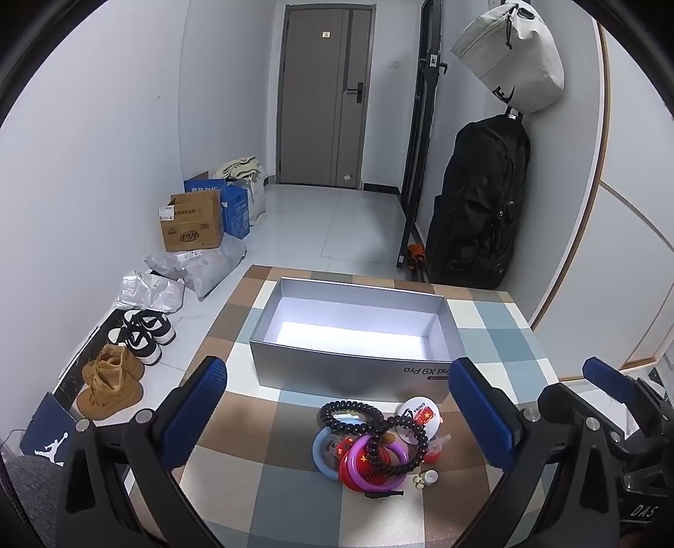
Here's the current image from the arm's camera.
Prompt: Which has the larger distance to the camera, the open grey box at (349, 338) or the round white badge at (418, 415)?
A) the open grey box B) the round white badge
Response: A) the open grey box

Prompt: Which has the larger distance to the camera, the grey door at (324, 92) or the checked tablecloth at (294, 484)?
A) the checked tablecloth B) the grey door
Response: B) the grey door

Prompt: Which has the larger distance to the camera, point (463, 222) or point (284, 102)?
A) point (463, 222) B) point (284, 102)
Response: B) point (284, 102)

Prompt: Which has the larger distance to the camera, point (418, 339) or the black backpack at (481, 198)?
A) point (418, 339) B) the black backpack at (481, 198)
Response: B) the black backpack at (481, 198)

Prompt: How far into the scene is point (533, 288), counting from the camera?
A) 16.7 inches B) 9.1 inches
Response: A) 16.7 inches

